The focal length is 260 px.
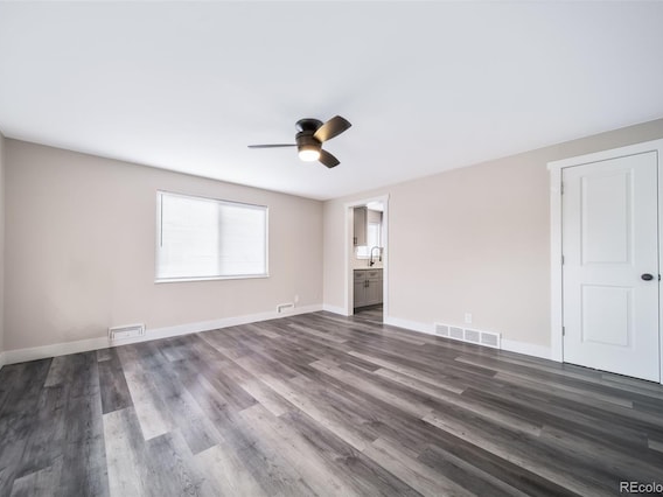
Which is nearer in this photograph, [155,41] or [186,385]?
[155,41]

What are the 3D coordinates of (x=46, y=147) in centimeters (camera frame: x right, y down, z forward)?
(-337, -119, 294)

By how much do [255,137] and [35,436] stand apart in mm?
2890

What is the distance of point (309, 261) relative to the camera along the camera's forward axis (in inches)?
224

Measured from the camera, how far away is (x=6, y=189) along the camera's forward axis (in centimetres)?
272

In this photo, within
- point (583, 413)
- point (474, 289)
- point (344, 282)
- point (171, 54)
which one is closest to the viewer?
point (171, 54)

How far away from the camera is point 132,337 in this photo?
3425mm

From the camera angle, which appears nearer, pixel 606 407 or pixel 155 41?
pixel 155 41

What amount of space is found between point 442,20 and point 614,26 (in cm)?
100

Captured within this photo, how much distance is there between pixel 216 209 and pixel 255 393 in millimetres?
3150

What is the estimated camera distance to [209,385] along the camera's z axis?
2.35 m

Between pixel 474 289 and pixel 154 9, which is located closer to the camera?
pixel 154 9

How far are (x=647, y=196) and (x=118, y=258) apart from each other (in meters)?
5.95

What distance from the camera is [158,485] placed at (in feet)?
4.23

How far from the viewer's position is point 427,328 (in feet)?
13.6

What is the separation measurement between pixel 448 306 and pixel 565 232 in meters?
1.64

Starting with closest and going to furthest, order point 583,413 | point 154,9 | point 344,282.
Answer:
point 154,9
point 583,413
point 344,282

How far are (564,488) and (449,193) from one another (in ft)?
11.0

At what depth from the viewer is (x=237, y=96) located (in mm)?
2071

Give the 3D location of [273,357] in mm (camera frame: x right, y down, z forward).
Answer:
(-696, 1290, 3054)

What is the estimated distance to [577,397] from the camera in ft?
7.51

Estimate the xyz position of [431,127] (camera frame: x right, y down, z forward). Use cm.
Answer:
(99, -121, 265)

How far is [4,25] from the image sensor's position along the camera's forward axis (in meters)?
1.40
